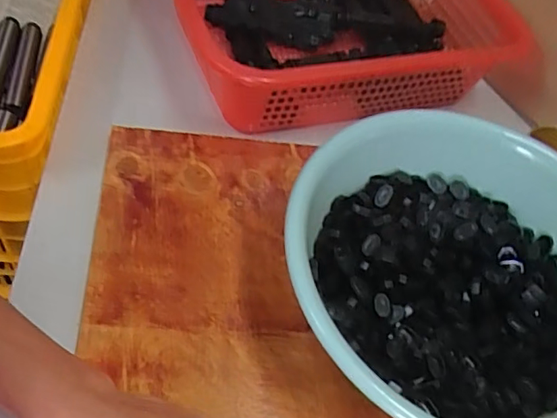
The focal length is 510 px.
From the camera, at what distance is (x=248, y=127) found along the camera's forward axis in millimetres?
578

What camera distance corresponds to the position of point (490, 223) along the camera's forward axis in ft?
1.592

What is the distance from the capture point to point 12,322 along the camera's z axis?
32.8cm

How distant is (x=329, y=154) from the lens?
43.3cm

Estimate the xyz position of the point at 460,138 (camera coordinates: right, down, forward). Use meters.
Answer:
(0.163, -0.059, 0.481)

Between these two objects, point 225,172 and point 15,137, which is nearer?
point 15,137

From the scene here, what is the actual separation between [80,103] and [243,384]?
47.1 centimetres

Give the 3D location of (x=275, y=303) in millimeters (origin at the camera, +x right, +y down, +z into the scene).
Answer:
(-3, 85, 440)

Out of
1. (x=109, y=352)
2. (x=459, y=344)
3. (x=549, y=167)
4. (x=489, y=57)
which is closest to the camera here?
(x=109, y=352)

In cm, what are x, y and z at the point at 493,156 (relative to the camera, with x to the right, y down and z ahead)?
(19.4, -4.4, 48.6)

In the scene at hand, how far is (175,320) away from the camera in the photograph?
0.409m

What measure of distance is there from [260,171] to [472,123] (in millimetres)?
200

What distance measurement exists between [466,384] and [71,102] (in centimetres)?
59.0

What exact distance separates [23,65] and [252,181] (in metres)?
0.364

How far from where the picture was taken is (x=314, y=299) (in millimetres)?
340

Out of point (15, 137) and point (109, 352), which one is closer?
point (109, 352)

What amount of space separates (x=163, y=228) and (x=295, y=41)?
32.3 cm

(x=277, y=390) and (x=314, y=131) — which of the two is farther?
(x=314, y=131)

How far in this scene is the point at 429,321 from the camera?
44.4 centimetres

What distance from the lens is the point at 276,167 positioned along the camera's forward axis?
53.4 cm

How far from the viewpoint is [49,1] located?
0.751 m

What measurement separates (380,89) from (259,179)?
0.561 feet

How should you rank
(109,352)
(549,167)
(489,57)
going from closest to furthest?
(109,352) → (549,167) → (489,57)
